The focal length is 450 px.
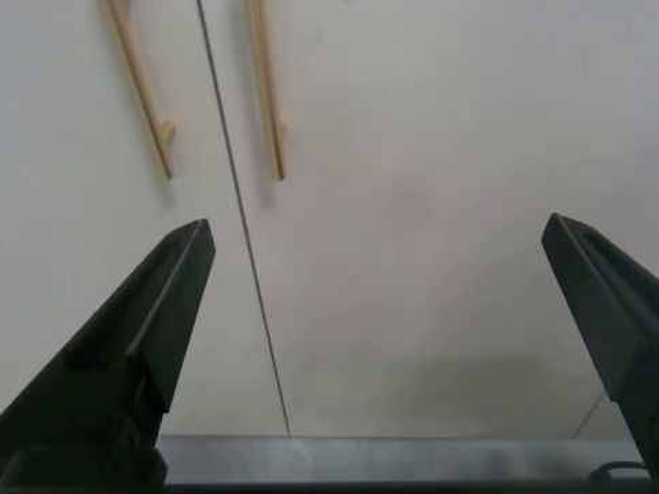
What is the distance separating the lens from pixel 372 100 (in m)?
0.267

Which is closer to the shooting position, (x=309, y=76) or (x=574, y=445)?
(x=309, y=76)

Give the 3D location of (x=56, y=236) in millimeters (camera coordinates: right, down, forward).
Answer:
(-215, -8, 354)

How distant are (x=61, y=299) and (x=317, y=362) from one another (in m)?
0.252

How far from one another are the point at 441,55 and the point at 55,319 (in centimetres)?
41.2

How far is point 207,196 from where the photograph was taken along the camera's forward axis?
0.322 m

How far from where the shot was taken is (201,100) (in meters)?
0.272

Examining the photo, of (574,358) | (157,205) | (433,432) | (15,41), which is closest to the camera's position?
(15,41)

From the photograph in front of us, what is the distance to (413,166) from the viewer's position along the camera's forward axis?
29.9 centimetres

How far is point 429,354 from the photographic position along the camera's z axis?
457 millimetres

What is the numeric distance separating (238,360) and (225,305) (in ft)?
0.302

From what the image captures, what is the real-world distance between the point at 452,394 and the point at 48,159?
1.497ft

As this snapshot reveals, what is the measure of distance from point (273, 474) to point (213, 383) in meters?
0.283

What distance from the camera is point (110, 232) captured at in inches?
13.78

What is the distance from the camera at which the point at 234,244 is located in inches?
13.98

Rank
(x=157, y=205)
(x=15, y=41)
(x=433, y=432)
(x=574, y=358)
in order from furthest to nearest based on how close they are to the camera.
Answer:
1. (x=433, y=432)
2. (x=574, y=358)
3. (x=157, y=205)
4. (x=15, y=41)

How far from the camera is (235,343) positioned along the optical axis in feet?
1.482

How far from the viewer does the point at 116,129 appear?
0.287 m

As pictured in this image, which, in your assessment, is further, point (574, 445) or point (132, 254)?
point (574, 445)

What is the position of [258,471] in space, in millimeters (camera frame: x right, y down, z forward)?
(-113, 358, 705)

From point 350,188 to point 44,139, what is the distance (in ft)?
0.668

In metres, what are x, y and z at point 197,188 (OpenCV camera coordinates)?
(-0.094, -0.041, 0.318)
